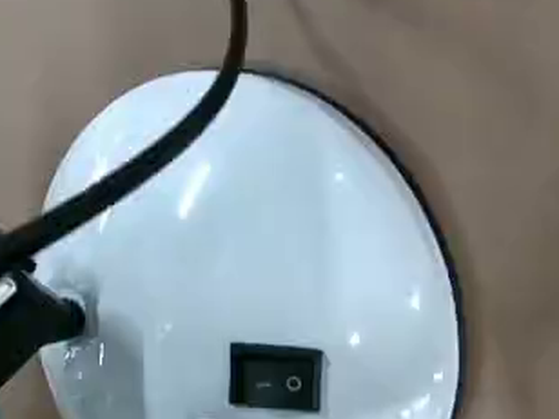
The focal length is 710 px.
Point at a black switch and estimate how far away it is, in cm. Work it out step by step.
Pixel: (276, 381)
Opposite edges: (273, 408), (278, 345)
Size in the image = sqrt((278 - 273)^2 + (408 - 345)^2) = 63 px
Physical size ≈ 1.7 cm
Distance = focal length * physical size / size in the image = 710 * 1.7 / 63 = 19.2 cm
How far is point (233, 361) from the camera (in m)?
0.186
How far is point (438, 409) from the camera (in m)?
0.163
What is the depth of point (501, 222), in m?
0.158
